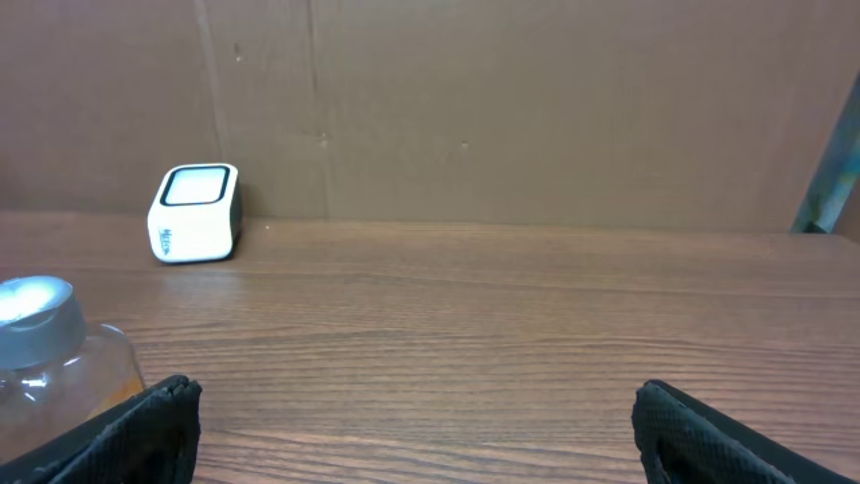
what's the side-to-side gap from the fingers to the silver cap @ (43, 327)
0.147 m to the left
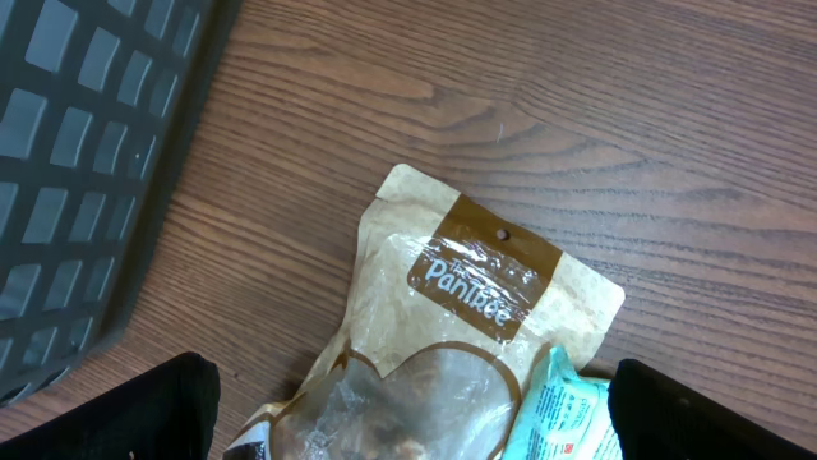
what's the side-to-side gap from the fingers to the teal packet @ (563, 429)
0.080 m to the right
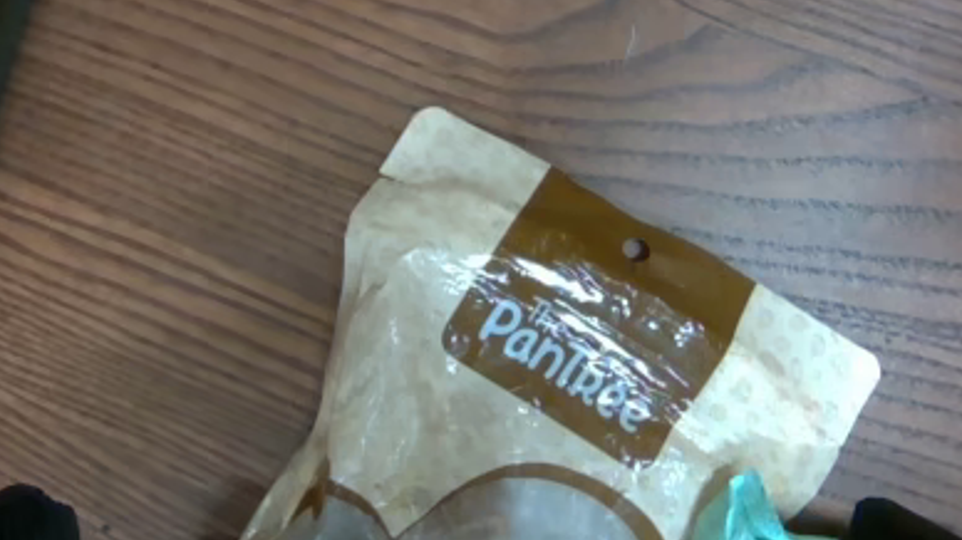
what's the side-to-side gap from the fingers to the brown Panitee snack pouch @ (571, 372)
0.035 m to the right
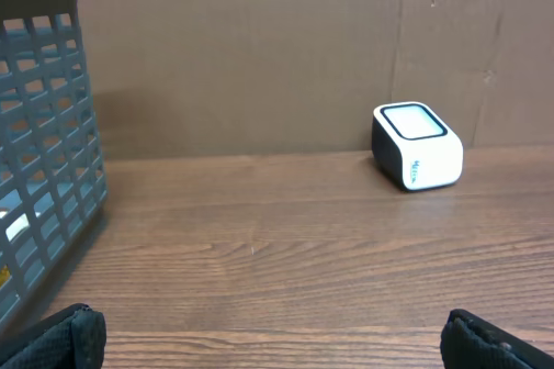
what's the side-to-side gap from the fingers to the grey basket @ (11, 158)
0.193 m to the left
